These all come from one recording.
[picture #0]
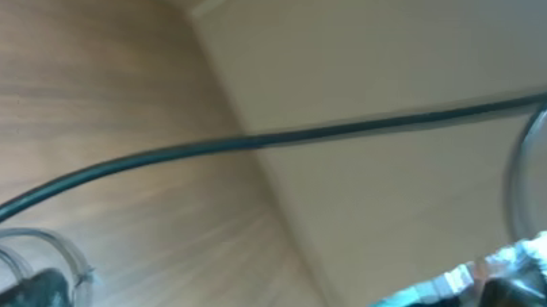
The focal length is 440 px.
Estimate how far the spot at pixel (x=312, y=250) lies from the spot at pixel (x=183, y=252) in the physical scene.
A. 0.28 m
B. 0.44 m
B

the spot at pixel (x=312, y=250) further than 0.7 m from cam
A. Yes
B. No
A

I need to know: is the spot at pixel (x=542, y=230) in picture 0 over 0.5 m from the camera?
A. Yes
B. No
A

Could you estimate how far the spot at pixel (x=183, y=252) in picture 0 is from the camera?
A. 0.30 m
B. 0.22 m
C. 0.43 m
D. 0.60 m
D

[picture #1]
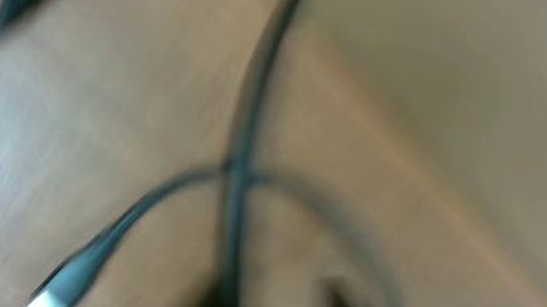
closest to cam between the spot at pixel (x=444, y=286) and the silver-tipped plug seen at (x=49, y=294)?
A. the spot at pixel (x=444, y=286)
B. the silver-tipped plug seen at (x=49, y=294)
B

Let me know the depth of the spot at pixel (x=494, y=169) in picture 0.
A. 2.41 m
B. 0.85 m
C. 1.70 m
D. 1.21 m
B

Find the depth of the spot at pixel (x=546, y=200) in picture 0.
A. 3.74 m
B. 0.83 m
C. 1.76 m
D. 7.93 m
B

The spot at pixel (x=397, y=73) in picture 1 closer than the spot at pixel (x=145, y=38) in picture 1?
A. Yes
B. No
B

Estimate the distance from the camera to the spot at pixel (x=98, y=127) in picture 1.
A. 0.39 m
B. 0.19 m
B

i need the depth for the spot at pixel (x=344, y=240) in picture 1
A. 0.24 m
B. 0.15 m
A

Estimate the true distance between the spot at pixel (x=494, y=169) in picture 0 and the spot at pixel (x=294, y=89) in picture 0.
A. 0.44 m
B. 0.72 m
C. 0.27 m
A

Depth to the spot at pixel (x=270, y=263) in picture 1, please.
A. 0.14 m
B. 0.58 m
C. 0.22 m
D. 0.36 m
C

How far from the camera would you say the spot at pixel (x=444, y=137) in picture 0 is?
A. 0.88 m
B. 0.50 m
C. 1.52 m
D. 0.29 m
A

